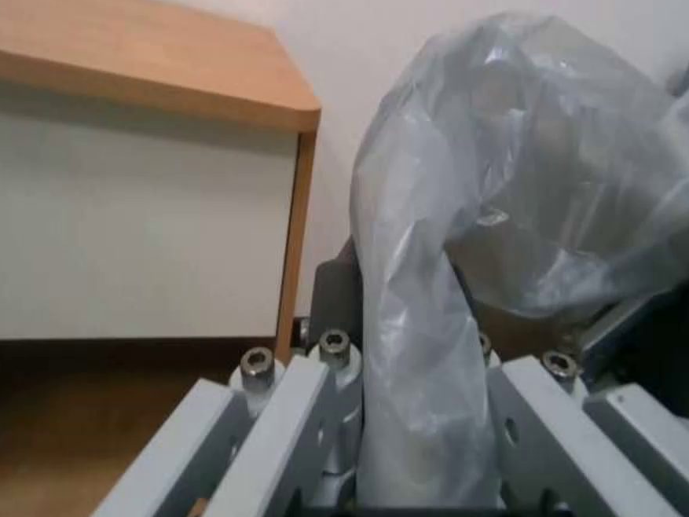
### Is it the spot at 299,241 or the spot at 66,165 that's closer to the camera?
the spot at 66,165

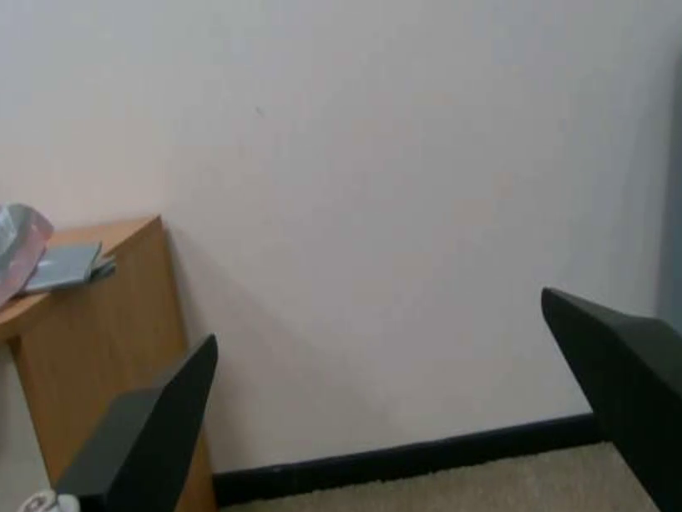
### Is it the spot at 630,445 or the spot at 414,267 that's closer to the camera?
the spot at 630,445

